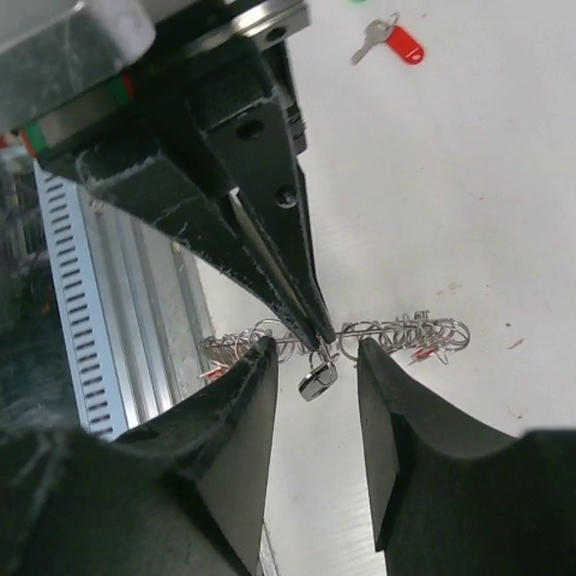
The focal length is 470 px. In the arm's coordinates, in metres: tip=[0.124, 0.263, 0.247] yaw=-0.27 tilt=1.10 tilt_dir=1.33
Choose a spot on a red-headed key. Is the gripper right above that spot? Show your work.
Red-headed key: at (401, 41)
Going straight down, the gripper lands at: (339, 376)
Gap right in the image ~ 0.062 m
Gap up in the image ~ 0.312 m
Image right, in the arm's axes = (cos(yaw), sin(yaw)) = (cos(-0.27), sin(-0.27)) = (0.964, -0.267)
Image up, in the arm's axes = (-sin(yaw), cos(yaw)) = (0.267, 0.964)
Move = gap right * image right + gap up * image up = 0.062 * (0.964, -0.267) + 0.312 * (0.267, 0.964) = (0.143, 0.284) m
Goal = tip + move = (0.124, 0.263) + (0.143, 0.284) = (0.267, 0.547) m
Length of the move = sqrt(0.143**2 + 0.284**2) = 0.318 m
Lined up (within 0.02 m)? 0.318 >= 0.02, so no
